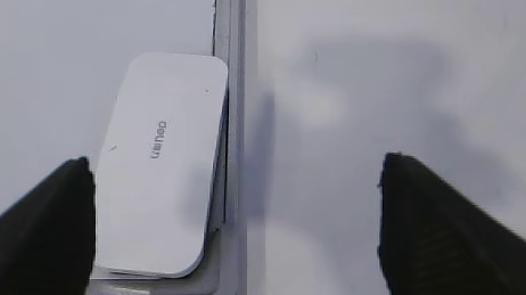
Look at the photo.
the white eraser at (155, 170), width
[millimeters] 62 mm.
